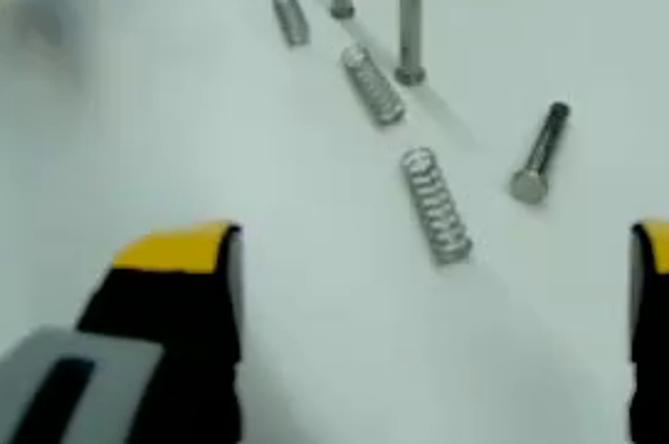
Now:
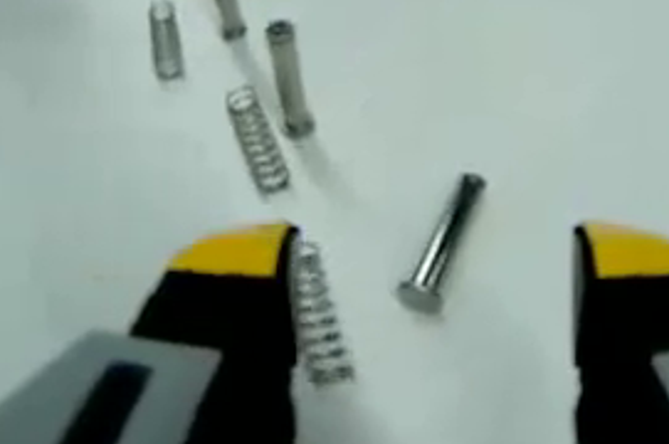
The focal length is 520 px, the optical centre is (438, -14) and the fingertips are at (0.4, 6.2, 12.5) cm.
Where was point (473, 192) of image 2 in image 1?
[561, 118]
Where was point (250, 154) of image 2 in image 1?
[368, 97]
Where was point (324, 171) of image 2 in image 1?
[436, 107]
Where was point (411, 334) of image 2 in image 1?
[521, 218]
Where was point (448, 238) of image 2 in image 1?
[548, 144]
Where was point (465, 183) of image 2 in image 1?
[555, 110]
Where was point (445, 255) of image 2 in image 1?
[546, 153]
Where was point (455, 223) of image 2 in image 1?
[553, 135]
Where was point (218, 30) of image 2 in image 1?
[328, 11]
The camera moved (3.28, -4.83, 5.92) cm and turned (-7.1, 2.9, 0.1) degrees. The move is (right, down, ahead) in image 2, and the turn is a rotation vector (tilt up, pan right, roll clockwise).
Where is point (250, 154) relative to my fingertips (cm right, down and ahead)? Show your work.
In image 1: (368, 97)
Lens distortion: too large to triangulate
Estimated depth ≈ 20.2 cm
Right of the camera ≈ -7.9 cm
Down from the camera ≈ 7.1 cm
Offset = (right, down, depth) - fingertips = (-7.9, 7.1, 20.2) - (0.4, 6.2, 12.5) = (-8.3, 0.9, 7.7) cm
Would closing now pinch that exact spot? no
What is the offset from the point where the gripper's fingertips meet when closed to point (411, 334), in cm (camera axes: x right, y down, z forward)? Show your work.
In image 1: (521, 218)
Lens distortion: too large to triangulate
Estimated depth ≈ 14.9 cm
Right of the camera ≈ -0.9 cm
Down from the camera ≈ 11.9 cm
Offset = (right, down, depth) - fingertips = (-0.9, 11.9, 14.9) - (0.4, 6.2, 12.5) = (-1.3, 5.7, 2.4) cm
Would closing now pinch that exact spot? no
